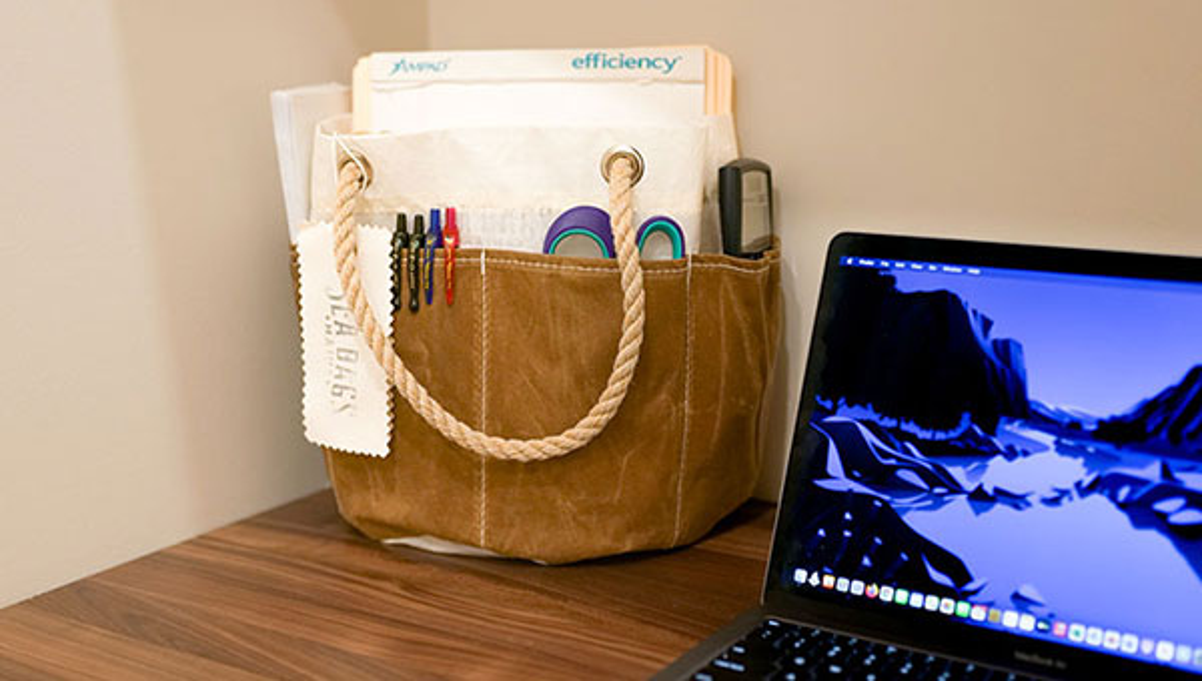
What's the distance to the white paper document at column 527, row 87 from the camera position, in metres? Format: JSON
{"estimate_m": 1.038}
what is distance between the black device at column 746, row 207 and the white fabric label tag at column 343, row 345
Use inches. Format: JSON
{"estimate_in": 9.9}
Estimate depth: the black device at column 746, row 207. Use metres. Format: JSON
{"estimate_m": 0.999}
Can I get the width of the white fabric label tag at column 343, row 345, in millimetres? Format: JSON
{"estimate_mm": 54}
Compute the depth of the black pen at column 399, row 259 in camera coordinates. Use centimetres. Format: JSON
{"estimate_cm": 97.4}
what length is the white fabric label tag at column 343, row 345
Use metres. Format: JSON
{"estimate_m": 0.136}
